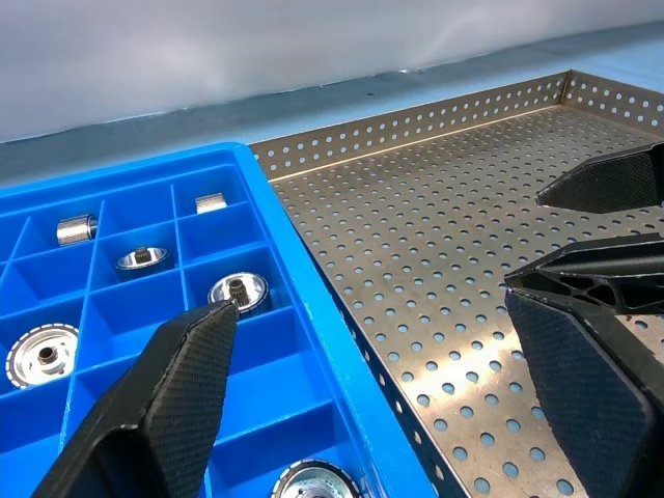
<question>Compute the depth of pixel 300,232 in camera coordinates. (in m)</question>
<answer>The camera is 0.315 metres from pixel 300,232.</answer>
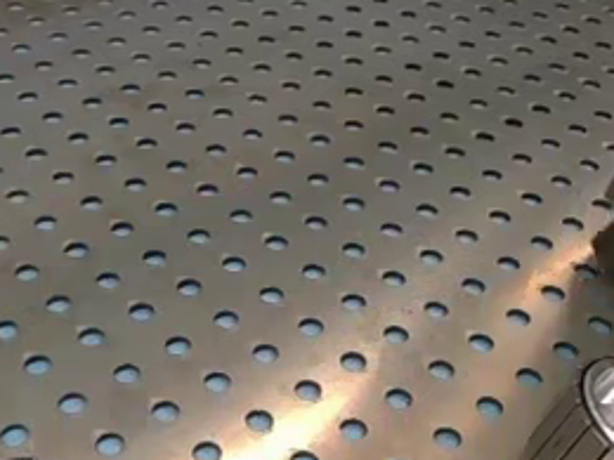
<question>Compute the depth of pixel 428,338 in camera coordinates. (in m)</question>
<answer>The camera is 0.234 metres from pixel 428,338.</answer>
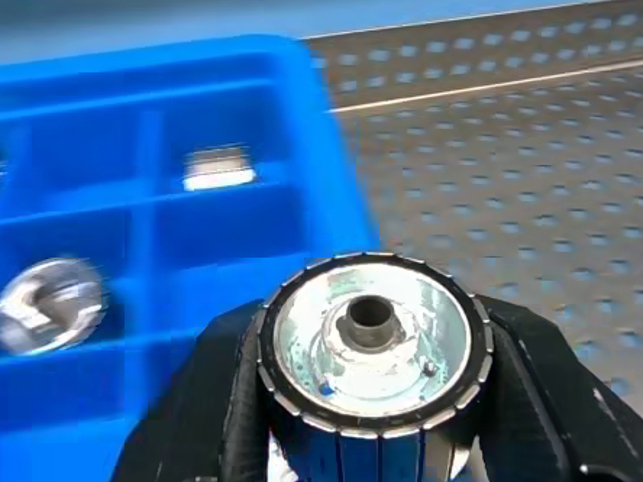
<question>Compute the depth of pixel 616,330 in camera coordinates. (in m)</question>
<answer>The camera is 0.207 metres from pixel 616,330.</answer>
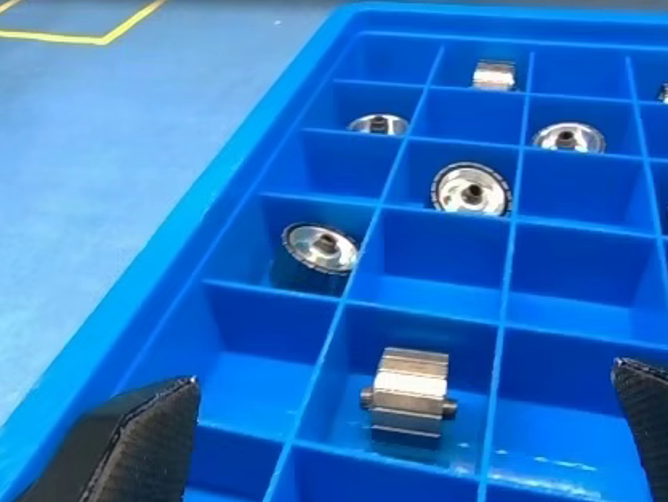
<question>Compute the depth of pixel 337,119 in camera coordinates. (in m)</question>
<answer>The camera is 0.343 metres from pixel 337,119.</answer>
